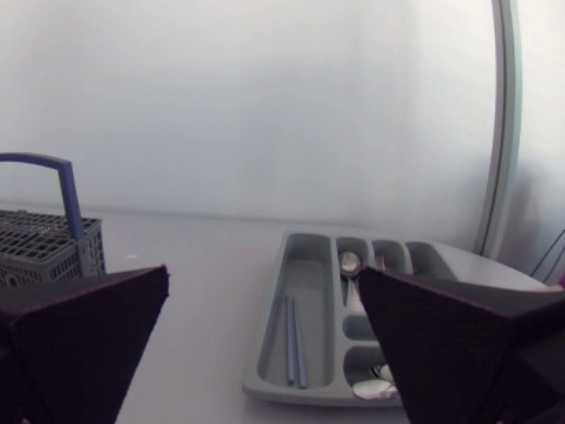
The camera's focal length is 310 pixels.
- Calculate the distance from pixel (480,147) to pixel (458,98). Use millimetres. Roughly is fine. Number only.
= 170
- Compute the norm of the vector from pixel (333,206) to pixel (251,114). Use millimetres. Roughly is fine. Number only.
= 323
- Depth to pixel (99,154), please. Use millimetres. Roughly is fine. Number only.
= 748
- Give me the range from the camera to pixel (102,255). Use millimetres. Roughly is fine. Number only.
= 368
- Is the separation between pixel (333,206) and the camera under 500 mm? Answer yes or no.
= no
